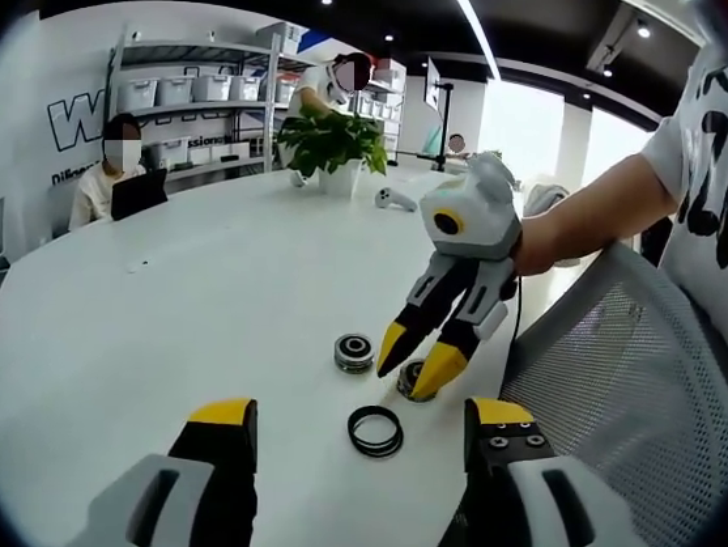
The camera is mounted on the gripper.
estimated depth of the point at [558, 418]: 18.3 centimetres
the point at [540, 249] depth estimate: 22.8 centimetres
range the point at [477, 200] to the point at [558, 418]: 21.1 centimetres
